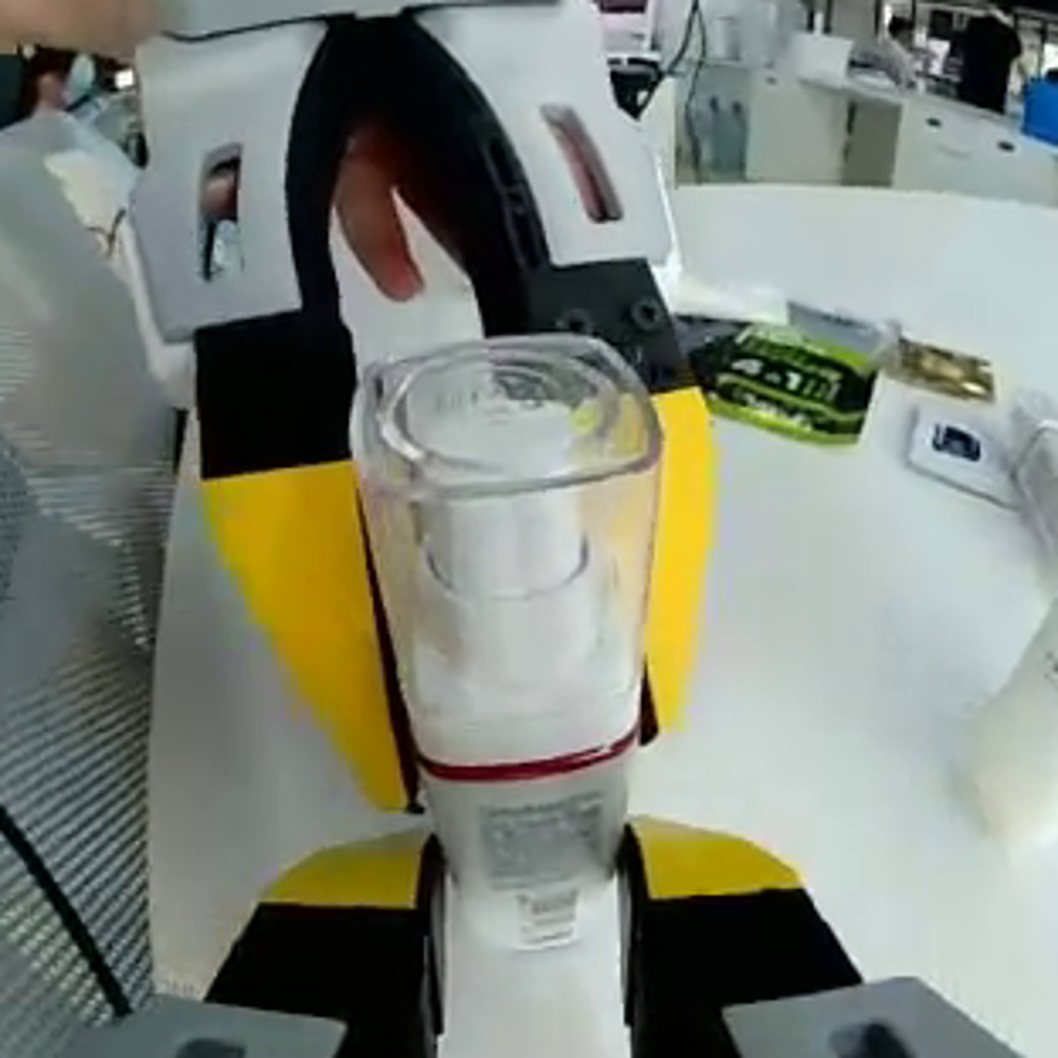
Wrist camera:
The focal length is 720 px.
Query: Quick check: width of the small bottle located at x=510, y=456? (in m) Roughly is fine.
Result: Around 0.03 meters across.
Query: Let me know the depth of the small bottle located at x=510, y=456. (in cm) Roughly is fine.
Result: The small bottle located at x=510, y=456 sits about 6 centimeters away.
